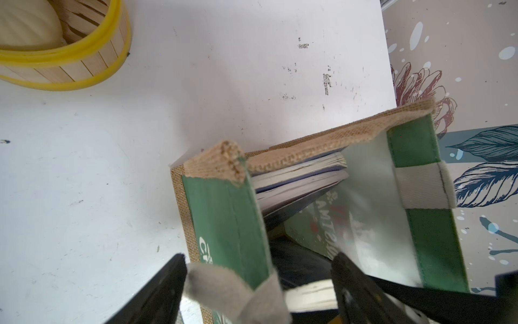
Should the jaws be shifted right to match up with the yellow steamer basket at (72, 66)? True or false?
False.
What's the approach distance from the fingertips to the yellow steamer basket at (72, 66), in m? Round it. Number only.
0.14
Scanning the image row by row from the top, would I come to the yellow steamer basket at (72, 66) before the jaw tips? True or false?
True.
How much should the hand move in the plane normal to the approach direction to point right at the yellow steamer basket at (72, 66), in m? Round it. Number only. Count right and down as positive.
[-0.19, -0.08]
